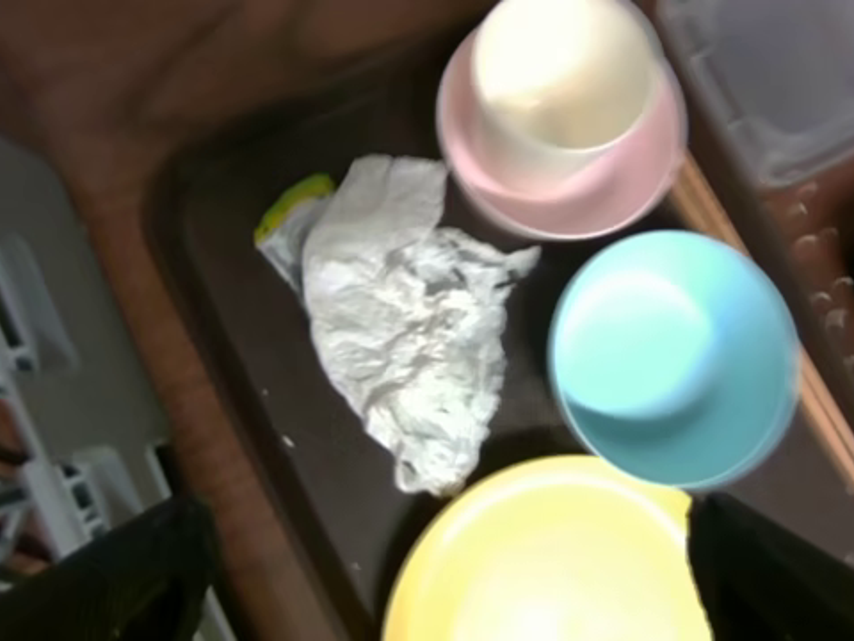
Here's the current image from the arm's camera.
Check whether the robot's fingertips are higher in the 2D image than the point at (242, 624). yep
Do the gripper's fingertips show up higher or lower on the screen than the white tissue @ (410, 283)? lower
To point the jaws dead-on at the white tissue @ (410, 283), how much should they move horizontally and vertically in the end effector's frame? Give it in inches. 0.7 in to the left / 1.4 in down
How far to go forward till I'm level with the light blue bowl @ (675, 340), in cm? 20.7 cm
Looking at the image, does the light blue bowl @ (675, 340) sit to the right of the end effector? yep
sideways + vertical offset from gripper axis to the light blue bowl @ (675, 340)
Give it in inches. 4.9 in to the right / 3.0 in down
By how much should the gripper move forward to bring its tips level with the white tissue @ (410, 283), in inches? 7.6 in
